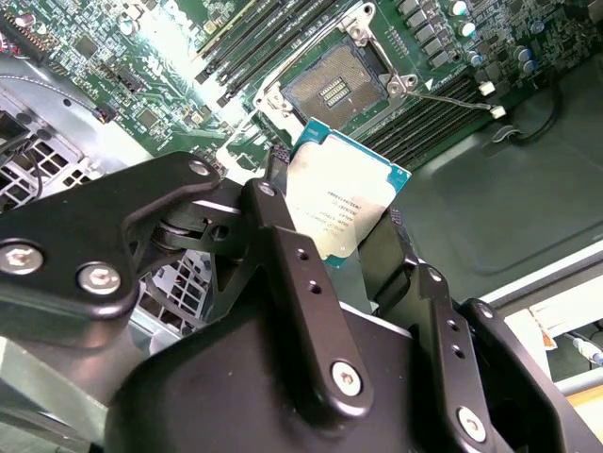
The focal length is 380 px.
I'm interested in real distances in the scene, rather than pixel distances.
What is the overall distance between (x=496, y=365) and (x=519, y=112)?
230 mm

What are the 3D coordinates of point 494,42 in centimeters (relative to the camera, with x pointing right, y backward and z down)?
(12.7, -24.7, -12.1)

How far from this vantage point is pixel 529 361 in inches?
3.77

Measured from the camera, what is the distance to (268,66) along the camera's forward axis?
0.257 metres

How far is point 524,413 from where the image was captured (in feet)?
0.285

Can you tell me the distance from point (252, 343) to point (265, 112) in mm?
230

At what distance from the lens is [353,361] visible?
65 mm

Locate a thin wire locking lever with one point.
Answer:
[457,101]

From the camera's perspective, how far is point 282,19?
0.240m

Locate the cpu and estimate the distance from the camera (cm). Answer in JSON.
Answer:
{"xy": [351, 192], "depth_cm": 14.3}

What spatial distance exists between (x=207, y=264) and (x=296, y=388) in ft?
1.097

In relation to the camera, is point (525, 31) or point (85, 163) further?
point (85, 163)

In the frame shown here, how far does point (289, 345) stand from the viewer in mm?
67

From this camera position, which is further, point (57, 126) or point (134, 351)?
point (57, 126)

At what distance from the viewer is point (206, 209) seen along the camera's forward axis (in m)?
0.099

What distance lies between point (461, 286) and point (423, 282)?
10.5 centimetres

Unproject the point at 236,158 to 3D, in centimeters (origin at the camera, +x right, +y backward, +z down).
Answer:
(-5.1, -29.8, -5.3)

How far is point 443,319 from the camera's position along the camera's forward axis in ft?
0.307

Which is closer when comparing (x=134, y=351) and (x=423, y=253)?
(x=134, y=351)
